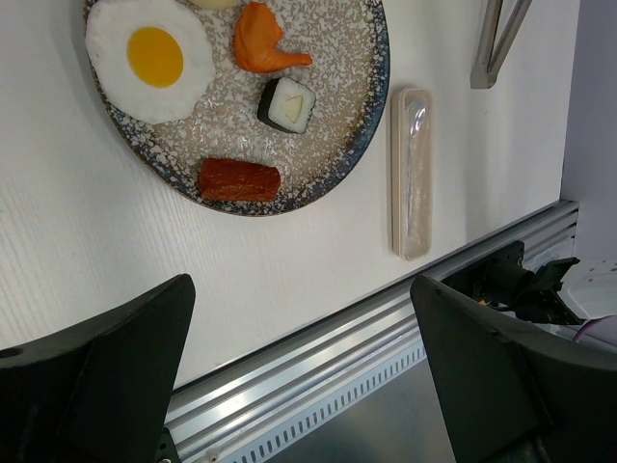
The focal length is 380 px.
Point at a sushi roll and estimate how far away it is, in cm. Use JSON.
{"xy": [287, 101], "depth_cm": 32.2}
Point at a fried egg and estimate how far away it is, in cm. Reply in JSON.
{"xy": [148, 47], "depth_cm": 26.3}
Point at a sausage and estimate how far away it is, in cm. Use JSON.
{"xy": [226, 178], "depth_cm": 31.1}
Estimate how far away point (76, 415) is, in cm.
7.3
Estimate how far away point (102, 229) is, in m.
0.291
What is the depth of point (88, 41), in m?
0.241
